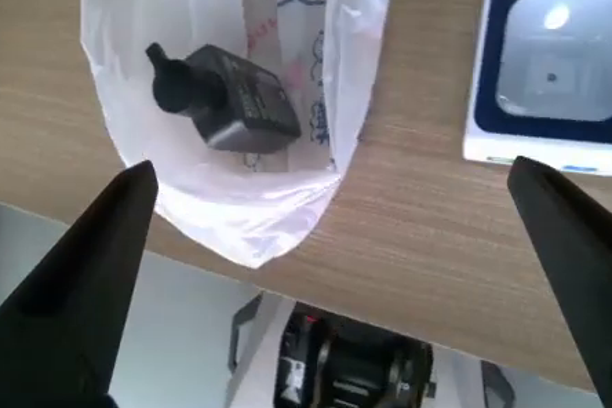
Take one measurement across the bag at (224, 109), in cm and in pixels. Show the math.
Physical span ≈ 19.5 cm
Opposite edges: (102, 109), (367, 109)
Span in the image = 367 − 102 = 265 px
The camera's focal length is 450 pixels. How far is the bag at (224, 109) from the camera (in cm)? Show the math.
Distance = focal length × physical span / span in the image = 450 × 19.5 / 265 = 33.1 cm
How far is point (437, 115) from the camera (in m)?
0.318
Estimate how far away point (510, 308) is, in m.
0.299
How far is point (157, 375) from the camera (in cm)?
135.3
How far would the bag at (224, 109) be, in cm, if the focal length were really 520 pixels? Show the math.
Distance = focal length × physical span / span in the image = 520 × 19.5 / 265 = 38.3 cm
